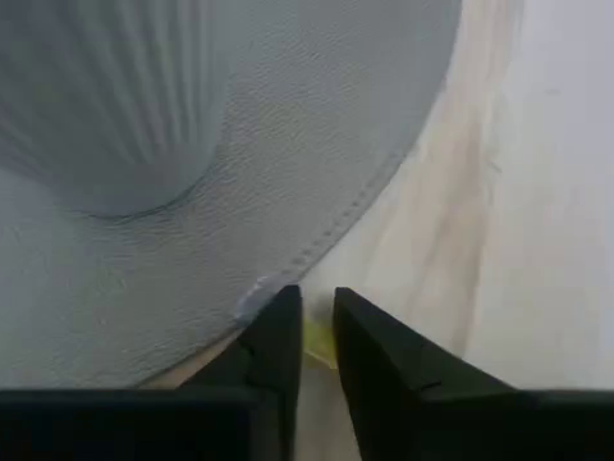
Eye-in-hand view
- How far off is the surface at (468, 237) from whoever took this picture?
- 0.121 meters
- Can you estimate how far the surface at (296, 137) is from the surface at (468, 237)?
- 0.057 meters
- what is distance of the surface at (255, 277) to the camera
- 0.108 meters
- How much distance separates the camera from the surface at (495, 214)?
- 0.124 meters
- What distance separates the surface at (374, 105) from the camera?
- 0.130 meters
